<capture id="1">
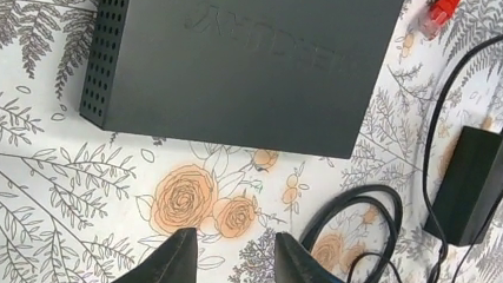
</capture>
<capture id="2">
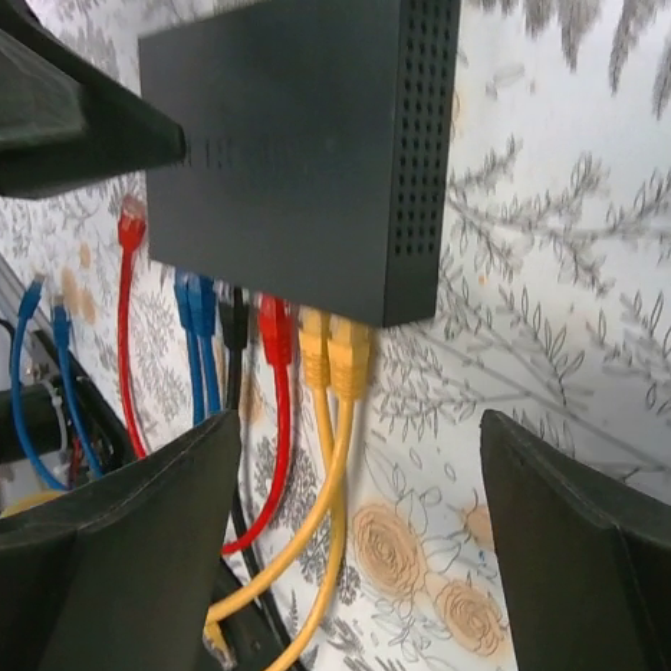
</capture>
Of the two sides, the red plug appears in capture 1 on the right.
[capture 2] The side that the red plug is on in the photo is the left.
